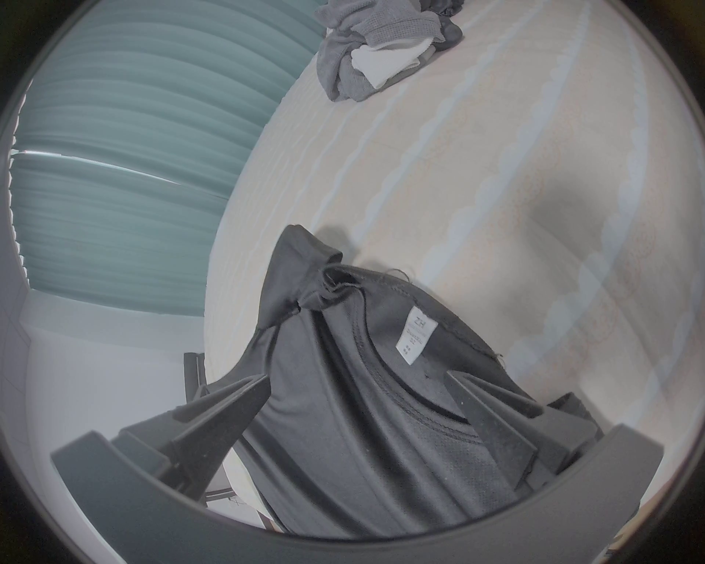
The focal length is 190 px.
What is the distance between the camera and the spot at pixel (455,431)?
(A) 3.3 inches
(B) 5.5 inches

(A)

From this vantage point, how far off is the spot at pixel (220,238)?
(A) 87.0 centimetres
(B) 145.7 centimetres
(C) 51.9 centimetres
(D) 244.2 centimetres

(A)

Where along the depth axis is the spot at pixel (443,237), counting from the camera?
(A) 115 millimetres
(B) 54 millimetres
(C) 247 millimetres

(A)

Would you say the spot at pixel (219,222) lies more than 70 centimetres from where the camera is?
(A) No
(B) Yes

(B)

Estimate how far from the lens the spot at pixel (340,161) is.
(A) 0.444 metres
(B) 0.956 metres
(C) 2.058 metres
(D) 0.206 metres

(D)

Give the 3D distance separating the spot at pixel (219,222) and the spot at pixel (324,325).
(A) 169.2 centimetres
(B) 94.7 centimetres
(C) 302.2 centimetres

(A)

